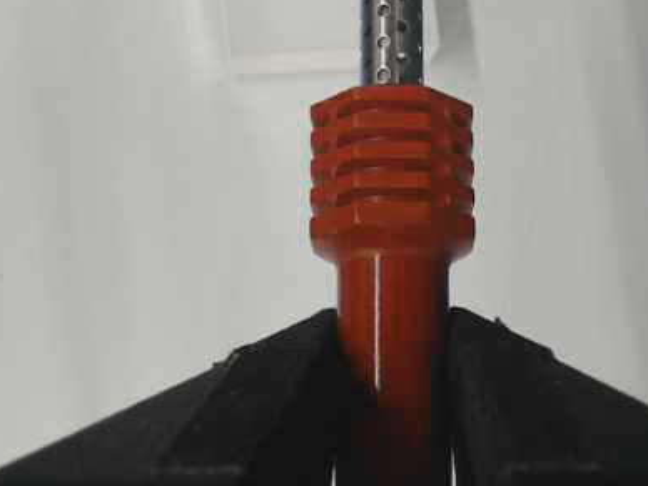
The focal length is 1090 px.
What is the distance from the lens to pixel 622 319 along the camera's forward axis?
293mm

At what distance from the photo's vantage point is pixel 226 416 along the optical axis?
97mm

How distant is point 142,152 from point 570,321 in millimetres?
123

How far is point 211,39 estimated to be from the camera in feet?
0.975

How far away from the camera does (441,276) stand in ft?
0.501

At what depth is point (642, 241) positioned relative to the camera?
29.8cm

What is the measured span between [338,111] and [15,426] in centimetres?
15.5

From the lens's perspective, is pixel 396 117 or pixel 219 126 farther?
pixel 219 126

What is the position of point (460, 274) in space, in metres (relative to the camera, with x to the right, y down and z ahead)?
(0.037, 0.009, 0.291)

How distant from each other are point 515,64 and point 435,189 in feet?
0.536

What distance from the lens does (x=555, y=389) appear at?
104mm

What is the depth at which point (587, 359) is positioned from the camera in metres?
0.290

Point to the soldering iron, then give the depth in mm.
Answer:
(389,206), 149 mm

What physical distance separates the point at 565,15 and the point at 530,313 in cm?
8.7

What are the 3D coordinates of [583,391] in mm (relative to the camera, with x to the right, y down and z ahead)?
(25, 14, 103)

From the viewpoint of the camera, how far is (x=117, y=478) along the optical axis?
0.259ft
